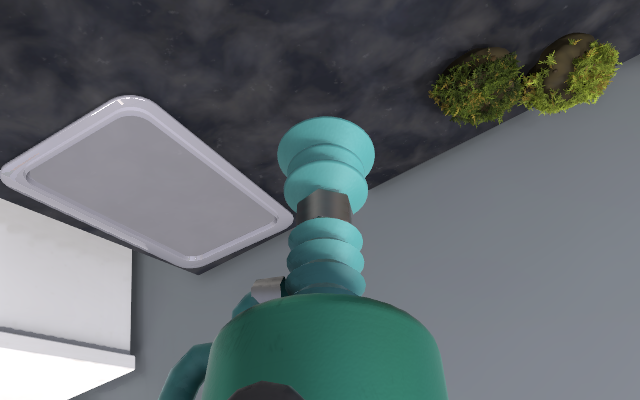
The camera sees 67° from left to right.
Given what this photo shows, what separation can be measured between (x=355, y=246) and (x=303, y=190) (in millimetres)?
19

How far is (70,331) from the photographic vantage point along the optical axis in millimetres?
638

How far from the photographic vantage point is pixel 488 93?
431 millimetres

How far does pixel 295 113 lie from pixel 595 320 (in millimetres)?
335

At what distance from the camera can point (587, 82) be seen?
0.45 metres

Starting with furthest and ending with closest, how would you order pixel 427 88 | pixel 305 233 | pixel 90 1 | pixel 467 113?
pixel 427 88 > pixel 467 113 > pixel 90 1 > pixel 305 233

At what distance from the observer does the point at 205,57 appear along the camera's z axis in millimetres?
397

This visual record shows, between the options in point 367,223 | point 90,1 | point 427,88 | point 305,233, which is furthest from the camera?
point 367,223

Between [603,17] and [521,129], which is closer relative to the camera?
[603,17]

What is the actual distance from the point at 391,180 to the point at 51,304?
0.47 m

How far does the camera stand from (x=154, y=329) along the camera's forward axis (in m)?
0.72

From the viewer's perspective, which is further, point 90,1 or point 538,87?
point 538,87

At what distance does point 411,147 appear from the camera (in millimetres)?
552

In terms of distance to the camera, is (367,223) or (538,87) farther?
(367,223)

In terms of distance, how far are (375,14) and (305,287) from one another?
1.154 feet

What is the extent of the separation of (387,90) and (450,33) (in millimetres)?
77

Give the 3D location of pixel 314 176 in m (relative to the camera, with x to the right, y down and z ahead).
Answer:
(-0.001, -0.005, 0.109)

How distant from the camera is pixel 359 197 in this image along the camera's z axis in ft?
0.37

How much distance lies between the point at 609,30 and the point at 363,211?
0.32m

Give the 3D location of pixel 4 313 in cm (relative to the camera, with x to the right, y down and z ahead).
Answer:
(-37.4, 13.5, 57.4)

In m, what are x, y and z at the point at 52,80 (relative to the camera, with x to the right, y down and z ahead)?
(-0.213, -0.095, 0.386)

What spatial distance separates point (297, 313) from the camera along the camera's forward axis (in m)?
0.07

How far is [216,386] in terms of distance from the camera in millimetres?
69
